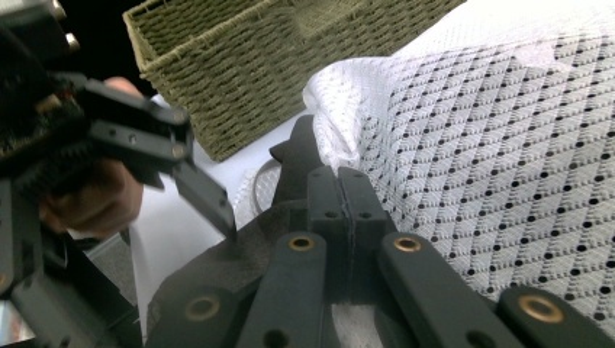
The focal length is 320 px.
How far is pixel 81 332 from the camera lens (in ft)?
0.373

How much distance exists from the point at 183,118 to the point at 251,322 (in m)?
0.138

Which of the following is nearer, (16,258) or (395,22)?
(16,258)

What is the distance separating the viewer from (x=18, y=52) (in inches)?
4.64

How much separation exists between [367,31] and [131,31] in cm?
28.3

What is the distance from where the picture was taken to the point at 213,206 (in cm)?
15.4

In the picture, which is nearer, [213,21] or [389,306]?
[389,306]

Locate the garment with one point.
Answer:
(218, 267)

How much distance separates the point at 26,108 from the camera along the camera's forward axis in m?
0.134

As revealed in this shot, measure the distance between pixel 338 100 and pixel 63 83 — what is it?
0.421 feet

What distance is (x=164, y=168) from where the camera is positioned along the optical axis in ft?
0.513

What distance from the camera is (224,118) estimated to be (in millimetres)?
324

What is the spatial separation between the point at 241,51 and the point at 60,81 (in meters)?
0.186

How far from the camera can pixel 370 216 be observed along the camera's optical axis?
82 mm

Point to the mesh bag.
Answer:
(492, 145)

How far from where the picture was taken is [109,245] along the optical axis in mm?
1349

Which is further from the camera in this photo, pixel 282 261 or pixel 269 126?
pixel 269 126

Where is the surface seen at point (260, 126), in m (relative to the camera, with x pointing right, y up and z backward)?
(-0.051, 0.053, -0.348)

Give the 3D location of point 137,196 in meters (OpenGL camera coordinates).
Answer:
(-0.117, -0.015, -0.217)
